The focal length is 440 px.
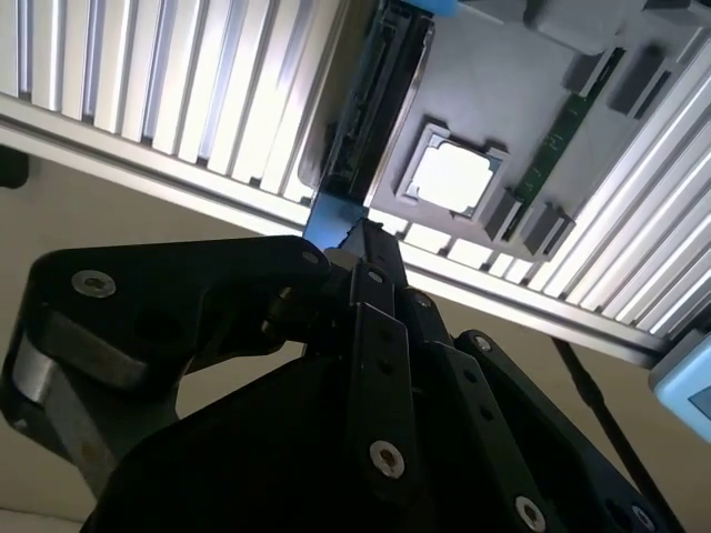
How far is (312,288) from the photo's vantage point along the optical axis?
108 millimetres

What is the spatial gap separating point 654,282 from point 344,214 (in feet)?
1.10

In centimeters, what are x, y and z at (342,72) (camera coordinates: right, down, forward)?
(-0.7, -12.4, 28.5)

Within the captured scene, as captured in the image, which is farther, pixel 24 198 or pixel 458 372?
pixel 24 198

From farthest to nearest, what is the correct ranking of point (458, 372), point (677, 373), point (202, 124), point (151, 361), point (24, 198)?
point (24, 198) > point (677, 373) > point (202, 124) > point (458, 372) > point (151, 361)

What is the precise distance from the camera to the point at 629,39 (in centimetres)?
26.9

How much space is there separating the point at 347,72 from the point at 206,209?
15.2 cm

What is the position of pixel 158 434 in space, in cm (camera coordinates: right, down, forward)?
(-2.8, 2.4, 6.2)

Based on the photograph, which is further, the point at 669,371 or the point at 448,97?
the point at 669,371

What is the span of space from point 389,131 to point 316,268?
7.0cm

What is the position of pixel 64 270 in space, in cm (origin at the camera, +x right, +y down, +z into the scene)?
(-4.8, 0.1, 7.3)

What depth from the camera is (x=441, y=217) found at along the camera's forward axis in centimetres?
33.4

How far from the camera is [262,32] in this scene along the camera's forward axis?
0.914ft

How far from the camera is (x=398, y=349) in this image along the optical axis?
92 millimetres

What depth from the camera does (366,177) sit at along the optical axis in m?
0.17

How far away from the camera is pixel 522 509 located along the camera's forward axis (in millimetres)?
66

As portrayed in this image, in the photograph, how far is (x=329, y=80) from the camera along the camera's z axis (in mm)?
288

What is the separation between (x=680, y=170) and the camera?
321 millimetres

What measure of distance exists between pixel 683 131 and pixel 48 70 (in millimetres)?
440

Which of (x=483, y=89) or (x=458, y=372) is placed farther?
(x=483, y=89)

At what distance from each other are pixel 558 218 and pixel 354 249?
0.22m

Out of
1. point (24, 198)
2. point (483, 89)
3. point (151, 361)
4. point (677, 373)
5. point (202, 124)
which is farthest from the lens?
point (24, 198)

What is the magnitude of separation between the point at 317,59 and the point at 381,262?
7.95 inches
